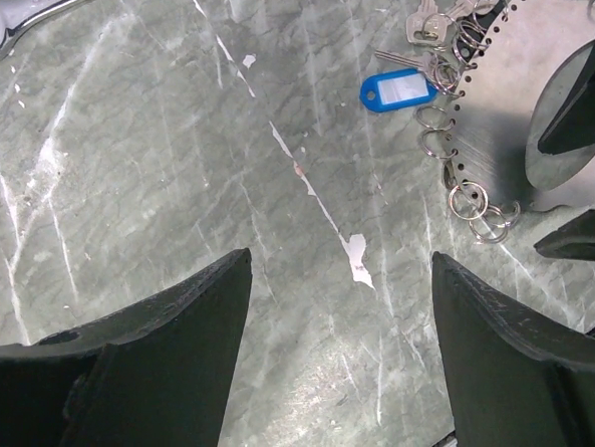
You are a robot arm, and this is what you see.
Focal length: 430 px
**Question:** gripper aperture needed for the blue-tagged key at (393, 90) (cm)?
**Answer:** 2

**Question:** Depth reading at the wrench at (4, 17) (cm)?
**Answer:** 23

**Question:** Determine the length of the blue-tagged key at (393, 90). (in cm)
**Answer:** 4

